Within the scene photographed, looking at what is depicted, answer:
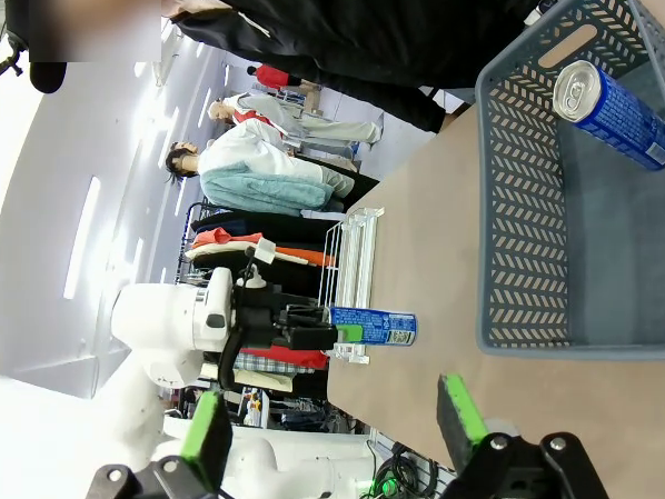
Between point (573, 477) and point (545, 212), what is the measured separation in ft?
1.402

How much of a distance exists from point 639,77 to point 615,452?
425 millimetres

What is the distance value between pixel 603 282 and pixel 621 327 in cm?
6.4

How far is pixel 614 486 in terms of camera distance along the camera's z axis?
29.6 cm

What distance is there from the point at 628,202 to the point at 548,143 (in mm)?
134

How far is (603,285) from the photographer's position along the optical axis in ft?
1.322

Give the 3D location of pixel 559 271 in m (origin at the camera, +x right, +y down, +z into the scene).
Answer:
(0.273, 0.026, 0.435)

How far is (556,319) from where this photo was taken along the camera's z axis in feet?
1.390

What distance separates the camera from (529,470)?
90 mm

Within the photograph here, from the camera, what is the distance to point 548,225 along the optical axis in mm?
443

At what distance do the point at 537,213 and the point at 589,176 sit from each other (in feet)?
0.352

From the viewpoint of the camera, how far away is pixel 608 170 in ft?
1.358

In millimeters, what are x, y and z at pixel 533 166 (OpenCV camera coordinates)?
(244, -103, 447)

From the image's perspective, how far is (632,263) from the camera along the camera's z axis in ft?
1.172

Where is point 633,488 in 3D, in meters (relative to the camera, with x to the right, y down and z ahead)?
(0.299, 0.235, 0.268)

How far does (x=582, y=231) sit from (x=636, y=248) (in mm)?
107

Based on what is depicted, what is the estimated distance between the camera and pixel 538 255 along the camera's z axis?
0.431 meters

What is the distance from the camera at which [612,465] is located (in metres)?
0.312
